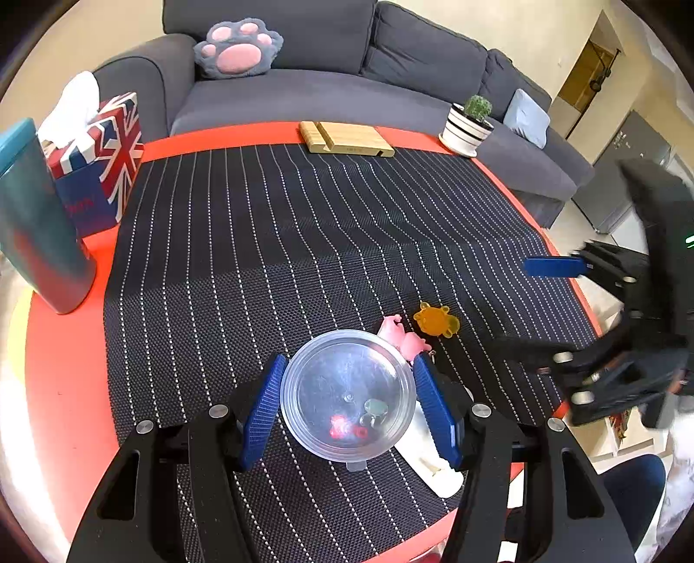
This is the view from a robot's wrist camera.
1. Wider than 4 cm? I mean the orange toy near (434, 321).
nope
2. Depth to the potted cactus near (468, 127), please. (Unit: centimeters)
39 cm
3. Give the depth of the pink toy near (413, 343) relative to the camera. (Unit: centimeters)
19 cm
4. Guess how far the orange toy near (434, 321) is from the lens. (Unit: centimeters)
21 cm
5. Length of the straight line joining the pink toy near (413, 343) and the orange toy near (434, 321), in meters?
0.03 m
